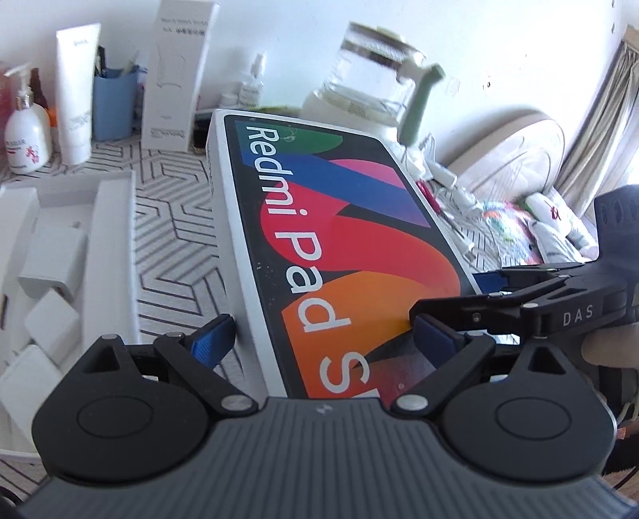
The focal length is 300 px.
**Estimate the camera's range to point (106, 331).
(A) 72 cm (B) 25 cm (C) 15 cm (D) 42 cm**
C

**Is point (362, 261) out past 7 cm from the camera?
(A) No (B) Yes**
B

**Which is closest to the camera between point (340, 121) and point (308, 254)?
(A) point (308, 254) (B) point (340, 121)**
A

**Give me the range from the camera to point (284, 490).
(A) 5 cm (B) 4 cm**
B

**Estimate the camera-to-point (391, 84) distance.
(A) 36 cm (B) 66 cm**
A

